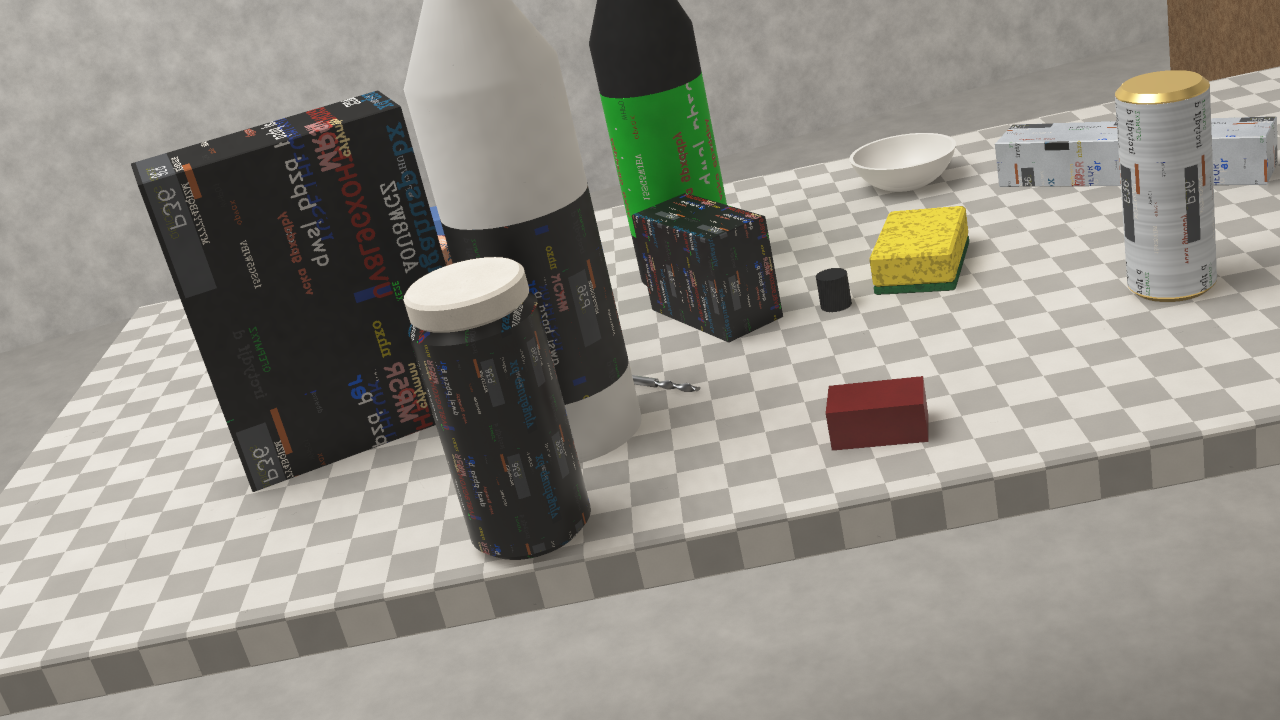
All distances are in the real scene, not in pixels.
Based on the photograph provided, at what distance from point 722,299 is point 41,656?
46.5 centimetres

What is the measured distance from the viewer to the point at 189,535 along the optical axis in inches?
34.04

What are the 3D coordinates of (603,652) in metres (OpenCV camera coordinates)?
(-0.048, 0.383, 1.847)

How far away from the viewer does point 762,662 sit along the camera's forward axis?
1.760 metres

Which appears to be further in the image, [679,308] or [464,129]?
[679,308]

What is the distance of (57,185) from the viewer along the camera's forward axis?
10.914 feet

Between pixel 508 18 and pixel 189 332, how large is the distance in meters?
0.560

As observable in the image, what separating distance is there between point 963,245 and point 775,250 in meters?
0.155

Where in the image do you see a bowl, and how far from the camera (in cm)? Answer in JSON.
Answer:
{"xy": [903, 156], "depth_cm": 118.7}

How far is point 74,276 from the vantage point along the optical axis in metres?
3.414

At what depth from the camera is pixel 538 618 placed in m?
1.948

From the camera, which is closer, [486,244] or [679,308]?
[486,244]

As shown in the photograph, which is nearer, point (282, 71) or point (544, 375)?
point (544, 375)

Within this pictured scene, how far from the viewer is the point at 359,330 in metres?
0.891

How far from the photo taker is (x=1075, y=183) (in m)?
1.078

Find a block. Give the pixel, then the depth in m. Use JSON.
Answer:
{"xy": [877, 413], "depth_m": 0.781}

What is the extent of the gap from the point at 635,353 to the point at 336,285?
212 millimetres

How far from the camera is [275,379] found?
88.1 cm

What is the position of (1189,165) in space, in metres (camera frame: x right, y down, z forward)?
(0.324, -0.115, 0.832)
